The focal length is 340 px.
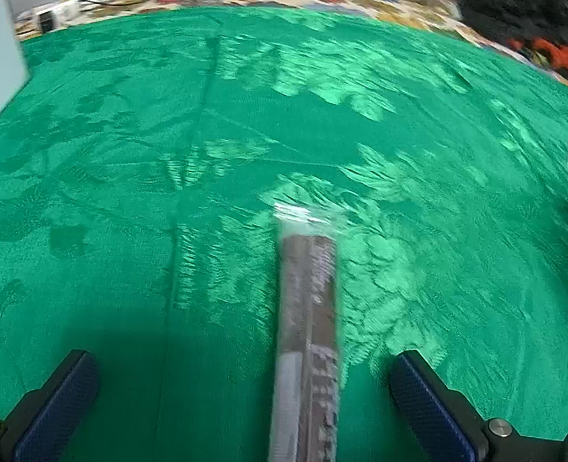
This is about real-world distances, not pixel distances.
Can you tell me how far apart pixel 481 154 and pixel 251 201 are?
0.163 m

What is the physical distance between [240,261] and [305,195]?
0.047 meters

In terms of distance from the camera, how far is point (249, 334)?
4.51 inches

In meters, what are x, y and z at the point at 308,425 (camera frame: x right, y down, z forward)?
(0.008, 0.053, 0.084)

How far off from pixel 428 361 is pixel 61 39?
19.04 inches

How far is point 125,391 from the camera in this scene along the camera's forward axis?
3.78 inches

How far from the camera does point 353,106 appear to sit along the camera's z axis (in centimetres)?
22.2

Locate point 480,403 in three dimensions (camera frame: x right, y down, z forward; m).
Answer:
(0.076, 0.062, 0.103)

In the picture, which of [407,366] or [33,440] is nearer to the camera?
[33,440]

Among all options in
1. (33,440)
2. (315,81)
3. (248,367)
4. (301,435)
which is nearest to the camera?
(33,440)

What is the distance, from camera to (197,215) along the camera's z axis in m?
0.147

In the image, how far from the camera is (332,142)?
0.624 ft

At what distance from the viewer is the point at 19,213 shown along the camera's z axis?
0.459 feet

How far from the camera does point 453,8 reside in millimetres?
887

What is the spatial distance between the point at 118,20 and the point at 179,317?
0.420 m

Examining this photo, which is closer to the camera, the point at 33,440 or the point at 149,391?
the point at 33,440

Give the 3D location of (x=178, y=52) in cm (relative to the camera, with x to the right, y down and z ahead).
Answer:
(-8.8, -16.0, 26.7)

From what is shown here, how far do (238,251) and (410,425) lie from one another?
0.298ft

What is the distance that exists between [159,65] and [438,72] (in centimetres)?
25.9

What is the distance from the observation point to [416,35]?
1.236 ft

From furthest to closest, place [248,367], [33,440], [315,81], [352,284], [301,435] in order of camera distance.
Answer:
[315,81] → [352,284] → [248,367] → [301,435] → [33,440]

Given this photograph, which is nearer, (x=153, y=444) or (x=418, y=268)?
(x=153, y=444)

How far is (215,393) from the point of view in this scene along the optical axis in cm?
10.0
